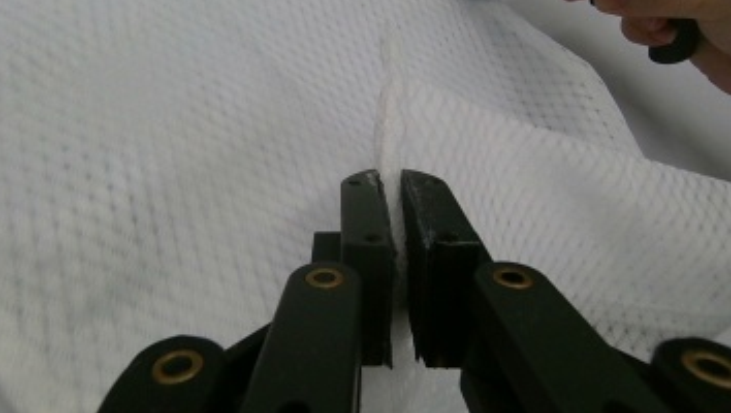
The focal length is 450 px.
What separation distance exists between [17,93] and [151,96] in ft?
0.140

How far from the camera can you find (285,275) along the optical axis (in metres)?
0.157

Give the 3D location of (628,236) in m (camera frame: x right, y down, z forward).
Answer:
(0.112, 0.013, 0.196)

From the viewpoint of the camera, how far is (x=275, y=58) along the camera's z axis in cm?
19.9

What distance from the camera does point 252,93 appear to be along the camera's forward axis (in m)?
0.186

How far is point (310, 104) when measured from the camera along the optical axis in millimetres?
196

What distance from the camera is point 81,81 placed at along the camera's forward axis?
6.21 inches

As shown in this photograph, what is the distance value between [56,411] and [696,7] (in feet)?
1.017

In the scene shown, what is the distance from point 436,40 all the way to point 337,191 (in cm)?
12.0

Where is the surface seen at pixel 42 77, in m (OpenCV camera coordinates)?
(-0.115, -0.046, 0.152)

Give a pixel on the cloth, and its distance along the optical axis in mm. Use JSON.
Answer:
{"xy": [164, 141], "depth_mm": 160}

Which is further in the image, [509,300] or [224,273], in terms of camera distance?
[224,273]

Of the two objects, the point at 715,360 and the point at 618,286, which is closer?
the point at 715,360

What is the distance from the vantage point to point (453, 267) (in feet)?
0.268

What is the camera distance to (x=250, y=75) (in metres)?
0.190

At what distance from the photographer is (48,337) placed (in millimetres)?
121

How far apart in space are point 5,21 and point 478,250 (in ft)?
0.605

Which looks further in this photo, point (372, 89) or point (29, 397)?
point (372, 89)
